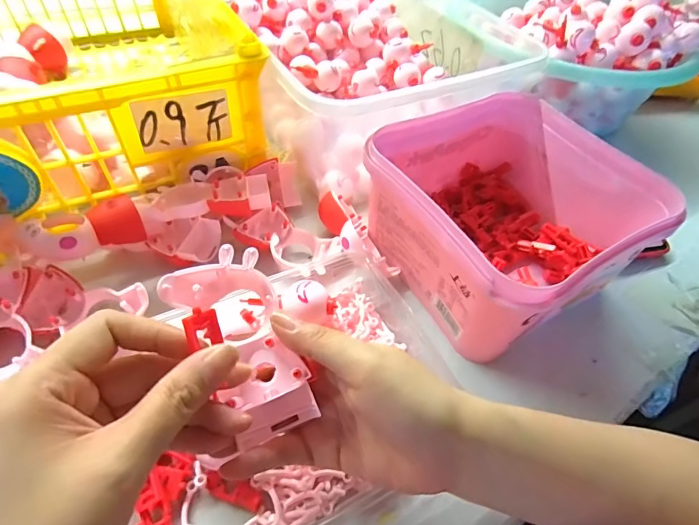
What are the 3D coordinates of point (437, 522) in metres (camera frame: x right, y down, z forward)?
(0.055, 0.163, 0.259)

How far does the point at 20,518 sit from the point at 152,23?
73.0 cm

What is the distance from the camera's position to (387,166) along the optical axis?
316 mm

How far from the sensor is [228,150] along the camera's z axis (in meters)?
0.41

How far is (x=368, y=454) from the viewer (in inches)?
8.72

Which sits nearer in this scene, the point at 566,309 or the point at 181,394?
the point at 181,394

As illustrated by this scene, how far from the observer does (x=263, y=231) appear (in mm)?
403

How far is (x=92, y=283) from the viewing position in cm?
34.4

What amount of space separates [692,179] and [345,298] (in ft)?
1.61

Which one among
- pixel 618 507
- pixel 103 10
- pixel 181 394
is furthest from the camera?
pixel 103 10

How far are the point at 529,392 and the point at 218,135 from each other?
0.35 meters

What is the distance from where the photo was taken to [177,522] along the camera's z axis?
0.823 feet

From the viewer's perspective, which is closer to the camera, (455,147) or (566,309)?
(566,309)

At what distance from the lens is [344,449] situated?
8.98 inches

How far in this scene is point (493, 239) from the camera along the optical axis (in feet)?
1.28

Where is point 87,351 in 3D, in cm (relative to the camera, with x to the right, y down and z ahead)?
(-10.7, 3.6, 17.4)

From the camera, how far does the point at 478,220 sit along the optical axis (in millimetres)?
406

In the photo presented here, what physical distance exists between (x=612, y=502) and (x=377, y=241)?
25.2 cm

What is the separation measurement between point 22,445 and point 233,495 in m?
0.14

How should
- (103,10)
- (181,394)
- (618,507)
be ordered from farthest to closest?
(103,10)
(618,507)
(181,394)

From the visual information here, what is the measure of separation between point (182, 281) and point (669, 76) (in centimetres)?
55.3

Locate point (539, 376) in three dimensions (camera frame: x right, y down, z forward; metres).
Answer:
(0.151, 0.089, 0.326)

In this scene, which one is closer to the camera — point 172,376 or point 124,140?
point 172,376
